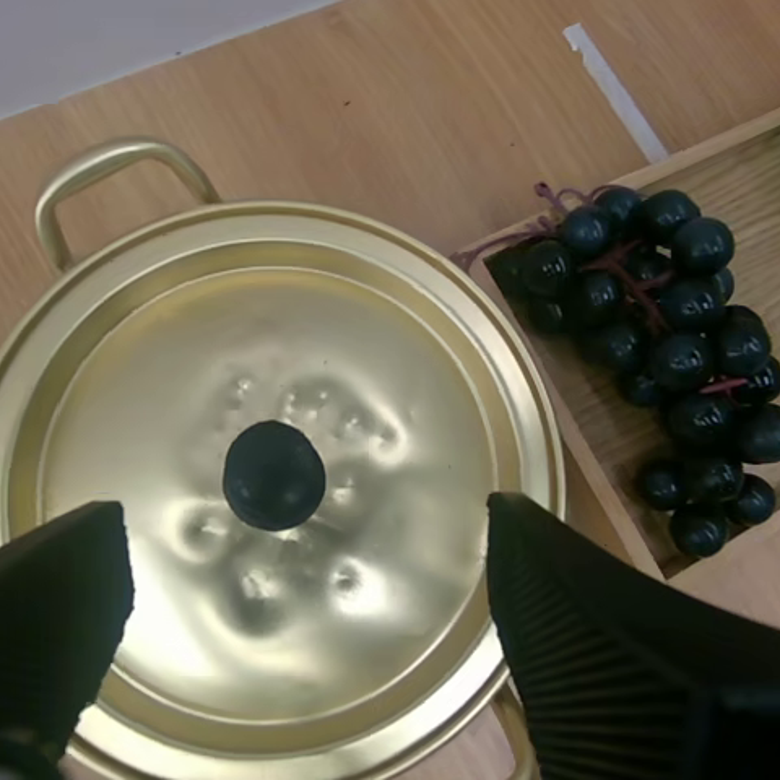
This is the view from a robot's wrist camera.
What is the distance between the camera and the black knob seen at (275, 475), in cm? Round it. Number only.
16
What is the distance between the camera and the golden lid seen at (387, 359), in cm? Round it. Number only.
20
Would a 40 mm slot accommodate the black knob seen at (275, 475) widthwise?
yep
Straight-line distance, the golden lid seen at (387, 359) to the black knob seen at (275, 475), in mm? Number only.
59
